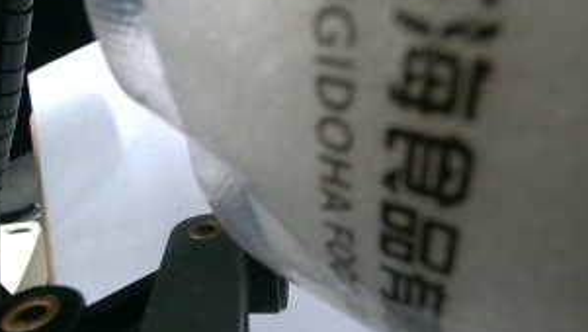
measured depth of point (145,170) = 27cm.
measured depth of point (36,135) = 32cm.
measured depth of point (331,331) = 18cm.
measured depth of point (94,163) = 29cm.
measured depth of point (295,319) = 19cm.
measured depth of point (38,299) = 7cm.
